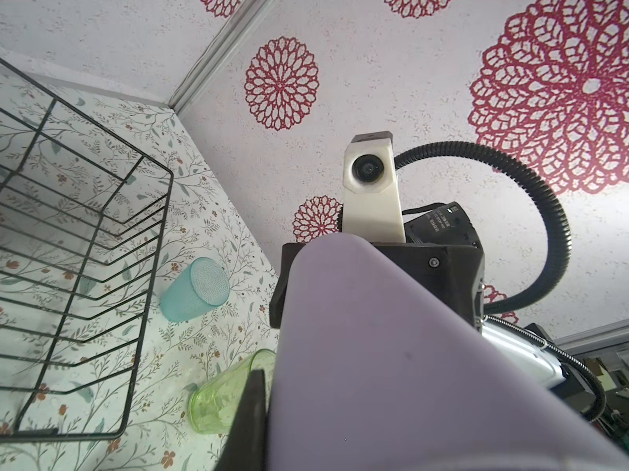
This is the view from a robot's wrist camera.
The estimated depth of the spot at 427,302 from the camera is 8.2 cm.
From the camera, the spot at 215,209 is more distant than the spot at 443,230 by 37.3 cm.
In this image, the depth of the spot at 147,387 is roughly 32.9 cm.
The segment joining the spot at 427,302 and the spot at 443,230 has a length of 21.4 cm.
